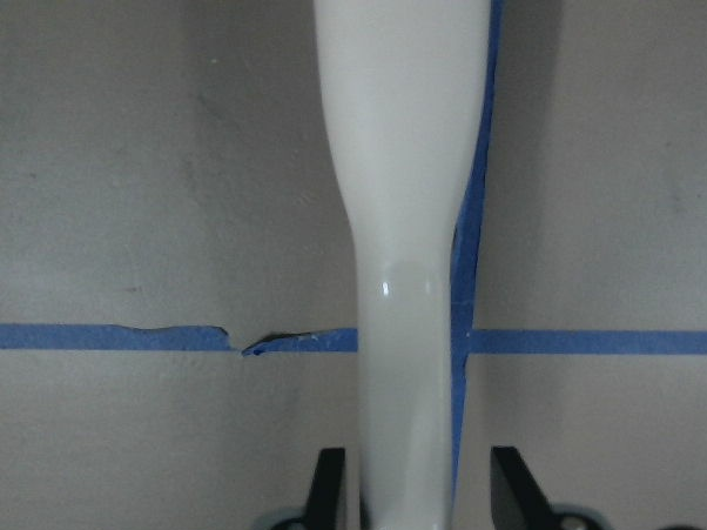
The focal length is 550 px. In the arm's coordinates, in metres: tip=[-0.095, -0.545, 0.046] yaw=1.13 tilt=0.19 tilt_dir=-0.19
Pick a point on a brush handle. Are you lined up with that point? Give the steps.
Brush handle: pixel (401, 61)
Spot straight below the gripper: (419, 480)
Error right in the picture ≈ -0.004 m
Error up in the picture ≈ 0.114 m
Picture right, in the arm's axes = (cos(yaw), sin(yaw)) = (cos(1.13), sin(1.13)) = (0.427, 0.904)
Picture up, in the arm's axes = (-sin(yaw), cos(yaw)) = (-0.904, 0.427)
Move = error right * picture right + error up * picture up = -0.004 * (0.427, 0.904) + 0.114 * (-0.904, 0.427) = (-0.105, 0.045) m
Target = tip + move = (-0.095, -0.545) + (-0.105, 0.045) = (-0.200, -0.500) m
Distance to move = sqrt((-0.105)^2 + 0.045^2) = 0.114 m
Lined up (within 0.02 m)? 0.114 >= 0.02, so no
